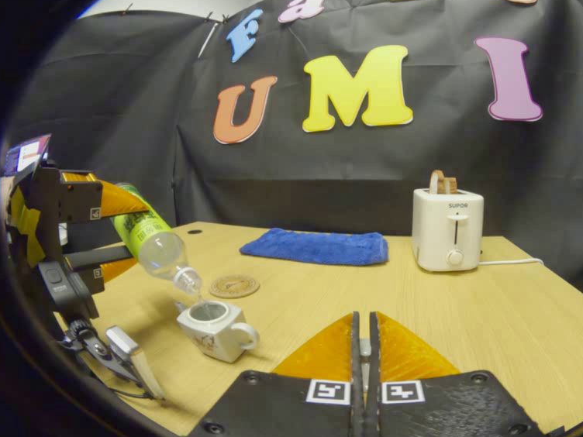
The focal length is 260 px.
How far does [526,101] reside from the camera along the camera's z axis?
326mm

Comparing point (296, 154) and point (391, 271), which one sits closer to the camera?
point (391, 271)

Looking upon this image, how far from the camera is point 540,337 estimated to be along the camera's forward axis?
0.460ft

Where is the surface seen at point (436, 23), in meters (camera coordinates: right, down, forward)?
(0.381, -0.711, 0.438)

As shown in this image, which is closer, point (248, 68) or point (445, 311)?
point (445, 311)

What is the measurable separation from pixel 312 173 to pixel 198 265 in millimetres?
463

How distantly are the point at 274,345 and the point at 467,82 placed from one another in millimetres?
763

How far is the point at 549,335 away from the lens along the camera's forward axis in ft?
0.44

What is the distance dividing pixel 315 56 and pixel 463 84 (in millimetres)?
536

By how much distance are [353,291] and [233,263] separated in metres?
0.30

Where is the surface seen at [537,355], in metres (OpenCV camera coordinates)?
(0.234, 0.180, 0.119)

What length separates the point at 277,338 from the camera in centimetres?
27.9

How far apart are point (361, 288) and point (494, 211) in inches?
17.57

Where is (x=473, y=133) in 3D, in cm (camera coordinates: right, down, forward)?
(44.3, -24.8, 46.2)

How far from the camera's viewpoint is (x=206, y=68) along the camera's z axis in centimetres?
102.7

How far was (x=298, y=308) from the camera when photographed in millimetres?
352

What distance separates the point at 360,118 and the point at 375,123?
0.183ft

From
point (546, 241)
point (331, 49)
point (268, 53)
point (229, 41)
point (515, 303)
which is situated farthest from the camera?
point (229, 41)

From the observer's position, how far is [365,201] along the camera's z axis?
2.273 feet

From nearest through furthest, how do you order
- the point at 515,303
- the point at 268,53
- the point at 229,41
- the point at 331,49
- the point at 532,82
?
1. the point at 515,303
2. the point at 532,82
3. the point at 331,49
4. the point at 268,53
5. the point at 229,41

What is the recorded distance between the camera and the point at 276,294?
40.7 cm

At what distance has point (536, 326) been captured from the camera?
0.16m

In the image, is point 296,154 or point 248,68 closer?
point 296,154
